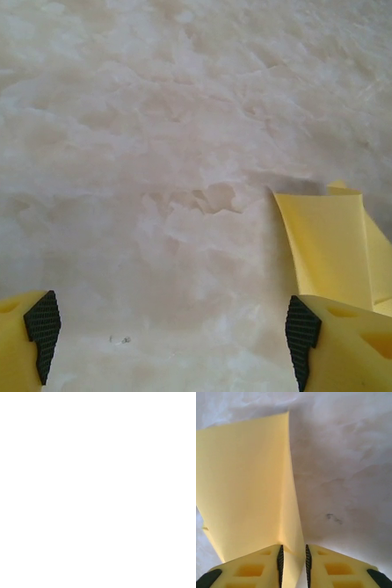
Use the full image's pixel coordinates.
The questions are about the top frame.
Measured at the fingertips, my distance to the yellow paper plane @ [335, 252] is 8.1 in.
